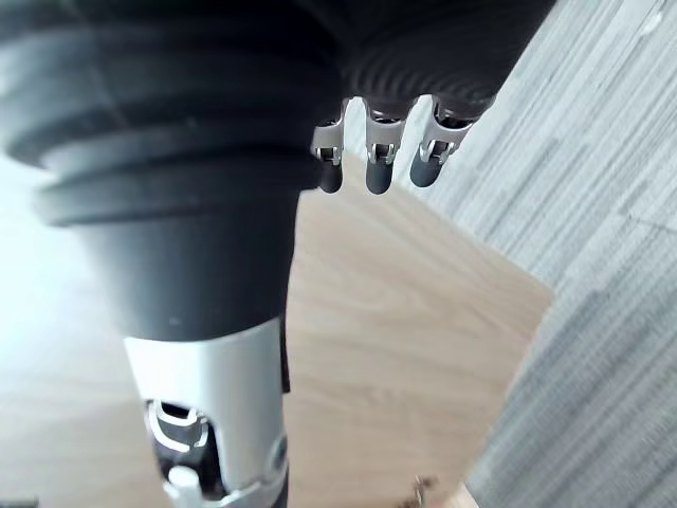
deeper of the surface at <321, 227> and the surface at <538, 69> - The surface at <538, 69>.
more distant of the surface at <470, 492> / the surface at <202, 204> - The surface at <470, 492>.
front-most of the surface at <48, 311>, the surface at <357, 185> - The surface at <48, 311>.
viewer distance to the surface at <76, 325> - 295 millimeters.
